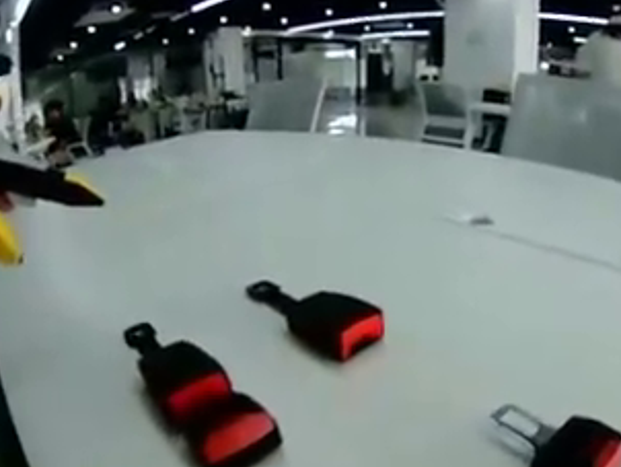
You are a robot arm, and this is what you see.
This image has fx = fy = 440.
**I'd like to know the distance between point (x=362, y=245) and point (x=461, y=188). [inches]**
13.7

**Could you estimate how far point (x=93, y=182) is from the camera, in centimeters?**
112.5

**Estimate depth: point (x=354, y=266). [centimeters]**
47.4

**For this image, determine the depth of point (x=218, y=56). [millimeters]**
6367

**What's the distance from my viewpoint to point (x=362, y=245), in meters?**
0.533

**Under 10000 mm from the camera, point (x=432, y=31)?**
Yes.

